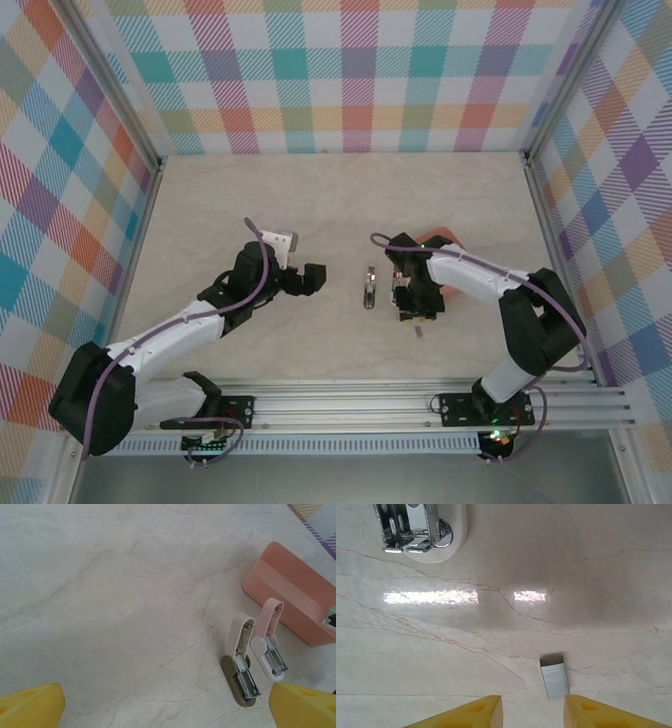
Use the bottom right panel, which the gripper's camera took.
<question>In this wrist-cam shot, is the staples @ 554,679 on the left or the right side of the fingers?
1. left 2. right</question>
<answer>2.</answer>
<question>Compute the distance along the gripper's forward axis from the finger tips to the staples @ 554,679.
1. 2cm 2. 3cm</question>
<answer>2.</answer>
